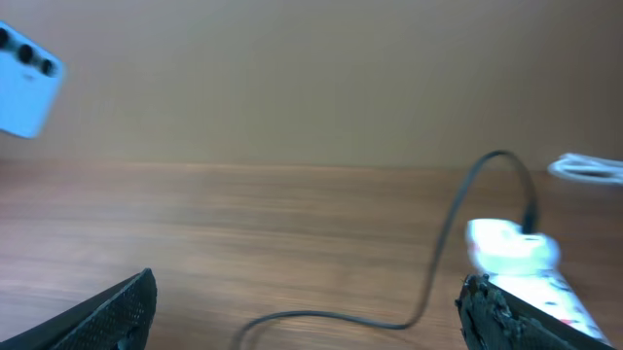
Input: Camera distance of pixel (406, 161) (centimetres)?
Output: 63.0 centimetres.
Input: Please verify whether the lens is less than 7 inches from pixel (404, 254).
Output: No.
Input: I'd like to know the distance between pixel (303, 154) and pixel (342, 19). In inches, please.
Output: 10.4 inches.
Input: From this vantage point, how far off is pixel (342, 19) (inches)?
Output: 21.3 inches.
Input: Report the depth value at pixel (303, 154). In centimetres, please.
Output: 66.1 centimetres.
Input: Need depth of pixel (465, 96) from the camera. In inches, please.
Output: 22.0 inches.
